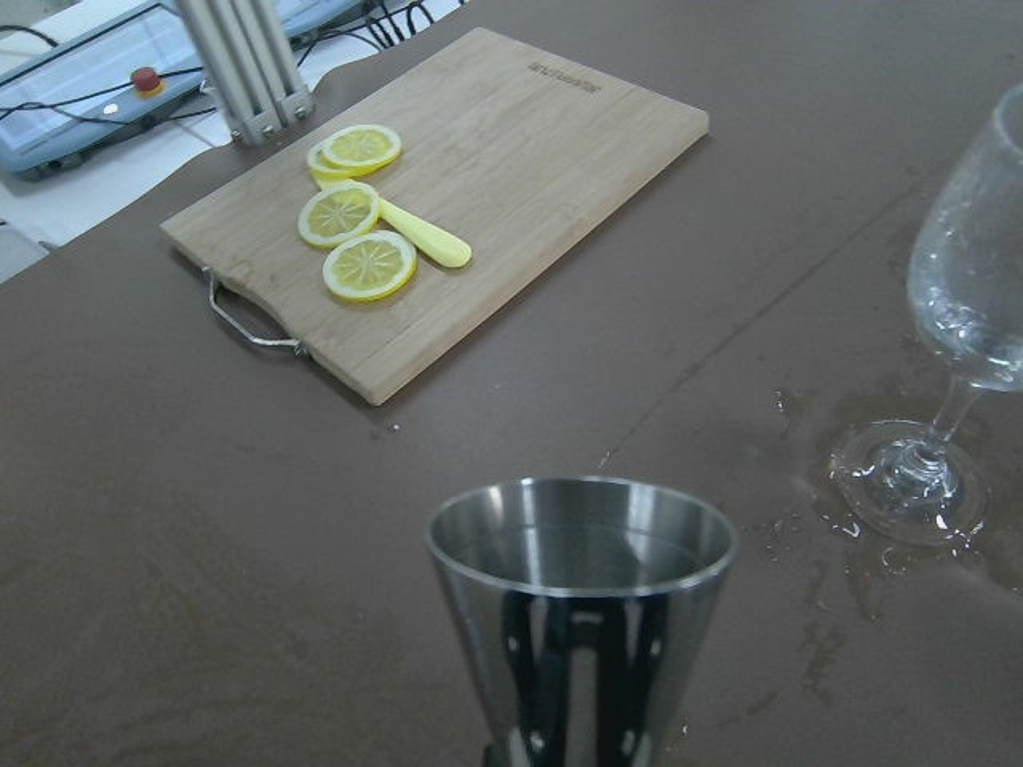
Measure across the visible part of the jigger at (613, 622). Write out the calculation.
True span ≈ 5.5 cm
Endpoints: (456, 622), (707, 622)
Span in the image = 707 - 456 = 251 px
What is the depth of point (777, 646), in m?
0.325
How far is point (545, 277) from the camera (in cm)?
47.8
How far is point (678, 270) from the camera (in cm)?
46.8
